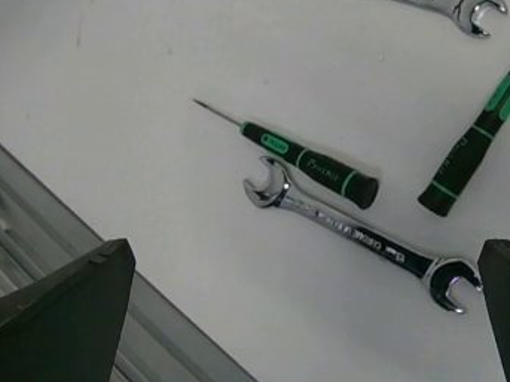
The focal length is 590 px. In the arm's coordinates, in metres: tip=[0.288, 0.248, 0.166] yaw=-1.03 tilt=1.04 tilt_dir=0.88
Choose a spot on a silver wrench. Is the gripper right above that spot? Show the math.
Silver wrench: pixel (439, 272)
Going straight down, the gripper lands at: (474, 236)
Offset right in the image: about -0.019 m
Offset up in the image: about -0.018 m
Image right, in the arm's axes = (cos(yaw), sin(yaw)) = (cos(-1.03), sin(-1.03)) = (0.515, -0.857)
Image up, in the arm's axes = (-sin(yaw), cos(yaw)) = (0.857, 0.515)
Move = offset right * image right + offset up * image up = -0.019 * (0.515, -0.857) + (-0.018) * (0.857, 0.515) = (-0.025, 0.007) m
New position = tip + move = (0.288, 0.248) + (-0.025, 0.007) = (0.263, 0.255) m
Length of the move = sqrt((-0.025)^2 + 0.007^2) = 0.026 m
Lined up (within 0.02 m)? 0.026 >= 0.02, so no
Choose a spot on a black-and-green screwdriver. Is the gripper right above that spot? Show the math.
Black-and-green screwdriver: pixel (464, 156)
Going straight down, the gripper lands at: (474, 236)
Offset right in the image: about -0.001 m
Offset up in the image: about 0.041 m
Image right, in the arm's axes = (cos(yaw), sin(yaw)) = (cos(-1.03), sin(-1.03)) = (0.515, -0.857)
Image up, in the arm's axes = (-sin(yaw), cos(yaw)) = (0.857, 0.515)
Move = offset right * image right + offset up * image up = -0.001 * (0.515, -0.857) + 0.041 * (0.857, 0.515) = (0.035, 0.022) m
New position = tip + move = (0.288, 0.248) + (0.035, 0.022) = (0.323, 0.270) m
Length of the move = sqrt(0.035^2 + 0.022^2) = 0.041 m
Lined up (within 0.02 m)? 0.041 >= 0.02, so no
